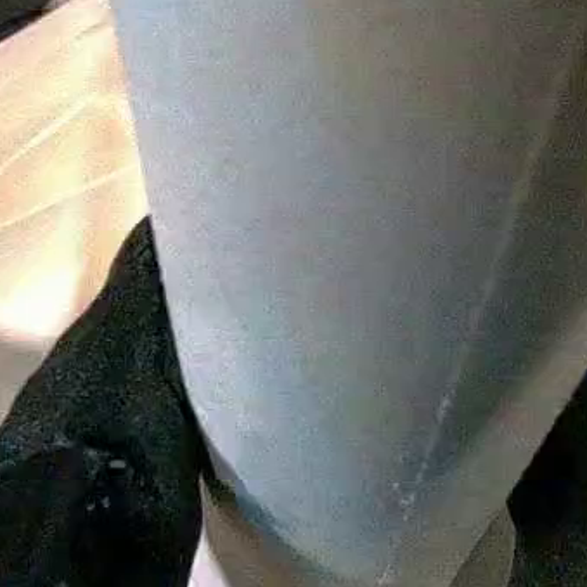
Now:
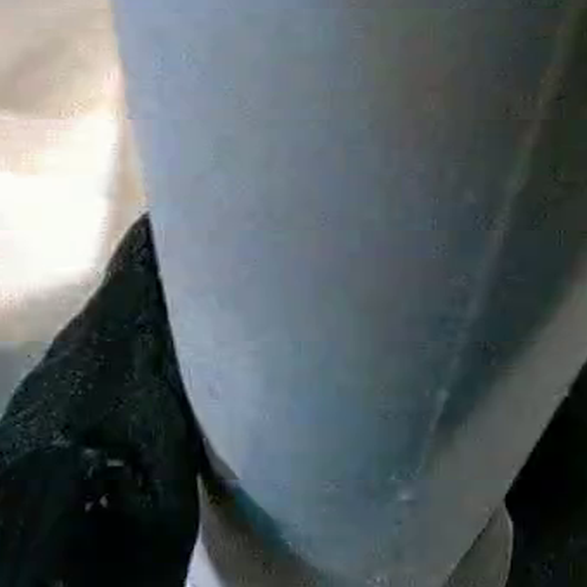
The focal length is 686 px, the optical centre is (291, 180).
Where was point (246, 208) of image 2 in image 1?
moved
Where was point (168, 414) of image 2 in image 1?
on the gripper
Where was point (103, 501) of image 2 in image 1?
on the gripper
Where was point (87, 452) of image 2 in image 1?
on the gripper
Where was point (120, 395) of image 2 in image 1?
on the gripper
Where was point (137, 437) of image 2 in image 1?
on the gripper
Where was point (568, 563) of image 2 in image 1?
on the gripper
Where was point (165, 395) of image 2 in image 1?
on the gripper
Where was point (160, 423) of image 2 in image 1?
on the gripper
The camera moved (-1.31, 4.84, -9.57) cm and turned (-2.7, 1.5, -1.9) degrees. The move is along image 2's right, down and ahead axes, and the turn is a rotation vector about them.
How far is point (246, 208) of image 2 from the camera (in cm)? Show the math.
Same point in image 1: it moved, so can't triangulate
Depth ≈ 5.2 cm
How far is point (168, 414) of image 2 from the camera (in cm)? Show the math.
Same point in image 1: it moves with the camera, so can't triangulate
Depth ≈ 7.4 cm
